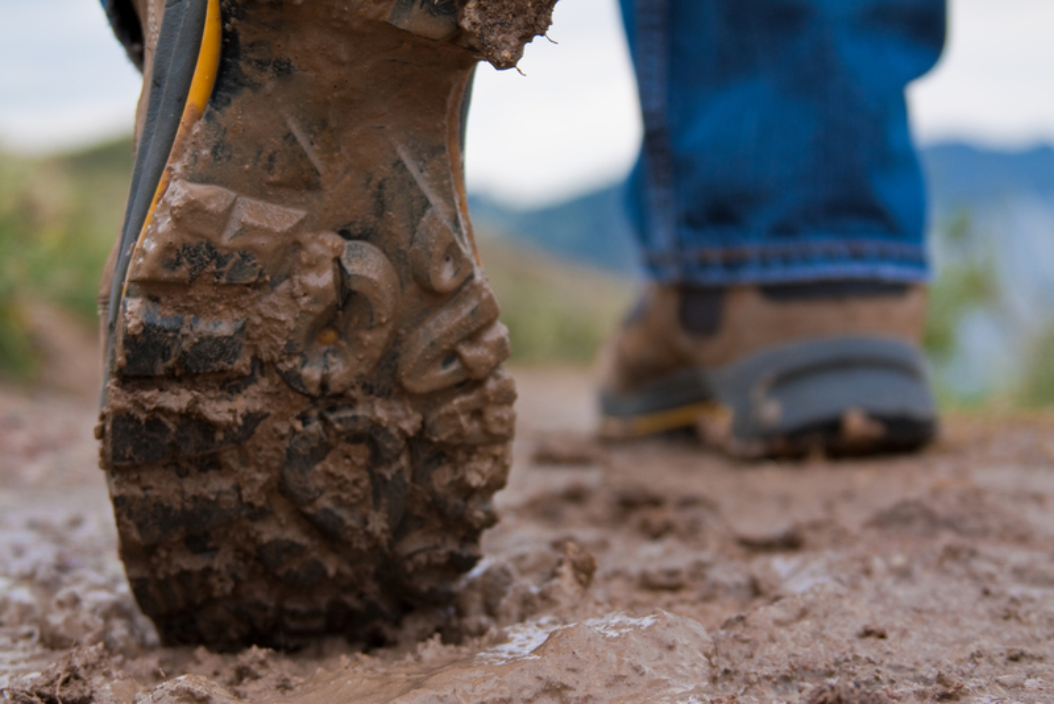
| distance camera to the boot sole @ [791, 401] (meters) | 0.585 |
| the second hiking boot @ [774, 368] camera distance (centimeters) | 59.3 |
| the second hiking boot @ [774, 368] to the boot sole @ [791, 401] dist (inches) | 0.7 |
